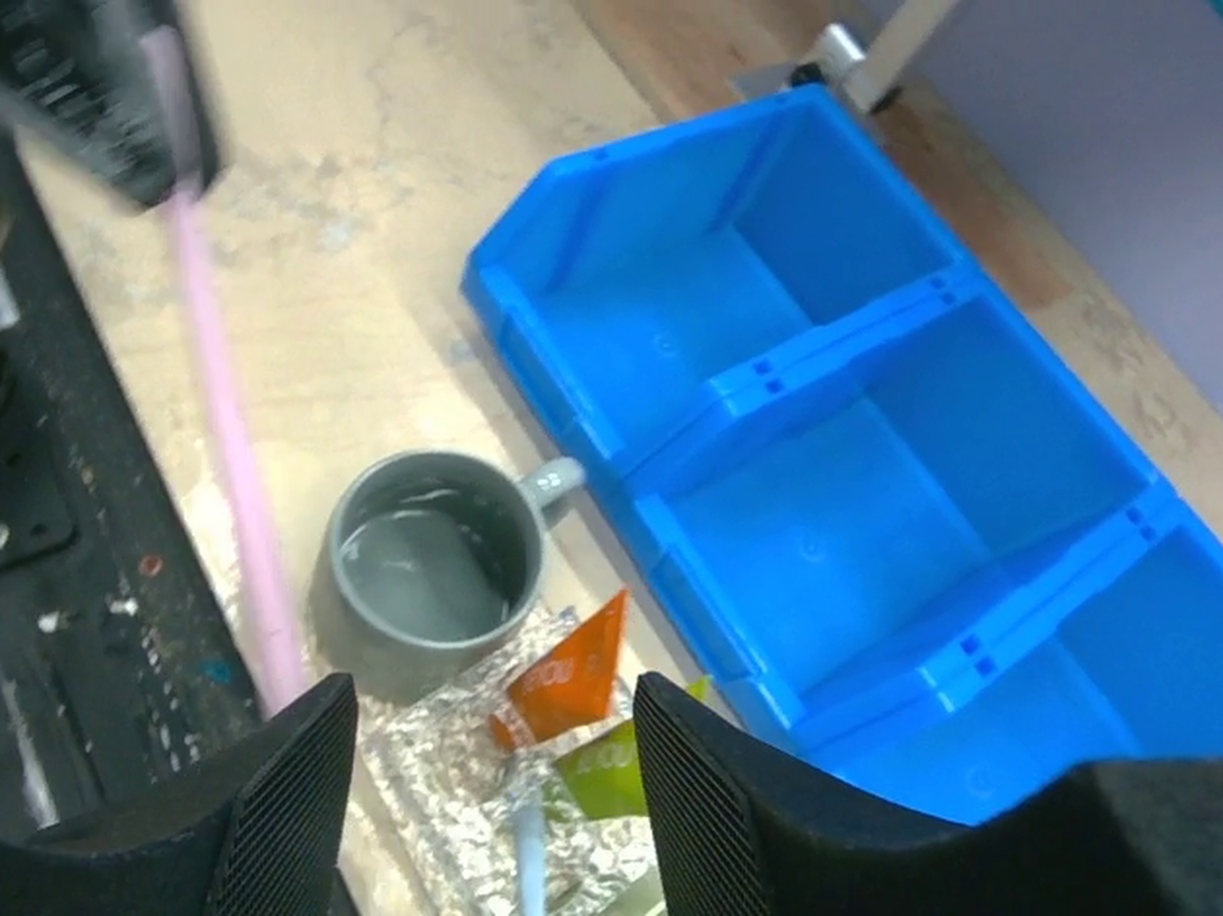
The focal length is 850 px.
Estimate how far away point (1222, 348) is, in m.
0.619
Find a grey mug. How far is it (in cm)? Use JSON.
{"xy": [435, 548], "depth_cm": 42.7}
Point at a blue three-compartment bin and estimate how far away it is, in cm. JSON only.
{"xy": [965, 612], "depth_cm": 40.1}
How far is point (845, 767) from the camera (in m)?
0.372
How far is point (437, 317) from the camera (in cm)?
50.6
